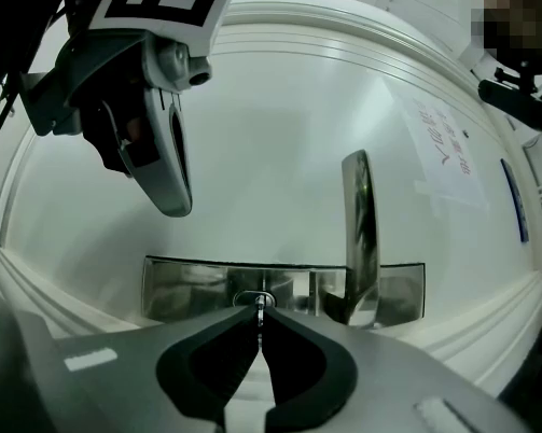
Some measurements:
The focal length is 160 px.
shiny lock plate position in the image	[184, 289]
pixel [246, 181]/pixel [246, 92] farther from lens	Pixel [246, 92].
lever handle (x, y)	[359, 224]
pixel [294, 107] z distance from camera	21.8 centimetres.
